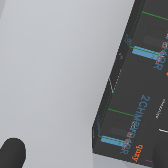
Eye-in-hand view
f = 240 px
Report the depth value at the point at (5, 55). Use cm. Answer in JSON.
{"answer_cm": 15.5}
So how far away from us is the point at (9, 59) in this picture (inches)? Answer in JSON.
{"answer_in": 6.1}
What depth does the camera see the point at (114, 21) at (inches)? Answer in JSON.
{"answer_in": 5.7}
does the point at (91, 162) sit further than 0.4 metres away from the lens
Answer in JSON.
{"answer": false}
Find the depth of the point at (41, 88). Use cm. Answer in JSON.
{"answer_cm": 16.3}
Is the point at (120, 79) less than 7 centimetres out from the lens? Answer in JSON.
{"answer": false}
